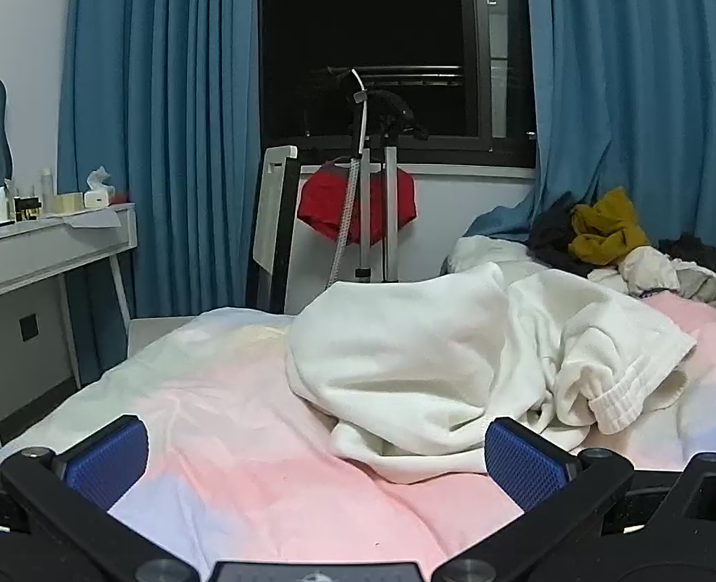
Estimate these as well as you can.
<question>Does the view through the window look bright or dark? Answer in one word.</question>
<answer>Dark</answer>
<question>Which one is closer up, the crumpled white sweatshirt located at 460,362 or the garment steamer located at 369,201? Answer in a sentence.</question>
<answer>The crumpled white sweatshirt is nearer.</answer>
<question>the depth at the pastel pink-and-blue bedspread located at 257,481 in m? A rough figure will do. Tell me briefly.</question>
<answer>Approximately 0.4 m.</answer>
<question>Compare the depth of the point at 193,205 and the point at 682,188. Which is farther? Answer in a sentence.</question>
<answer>My answer is the point at 193,205.</answer>
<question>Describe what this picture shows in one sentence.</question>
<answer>A gripper with blue pads is held over a bed with a pastel cover and a crumpled white garment on it, in a room with blue curtains, a white desk and a pile of clothes.</answer>
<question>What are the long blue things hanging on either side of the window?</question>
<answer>Curtains</answer>
